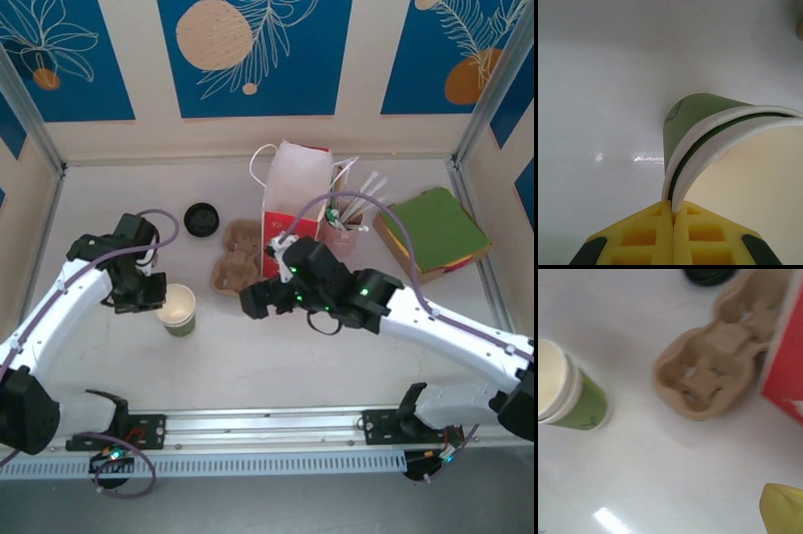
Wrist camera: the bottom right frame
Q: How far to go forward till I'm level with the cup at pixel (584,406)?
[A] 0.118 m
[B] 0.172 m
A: B
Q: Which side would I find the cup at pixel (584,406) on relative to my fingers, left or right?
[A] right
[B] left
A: B
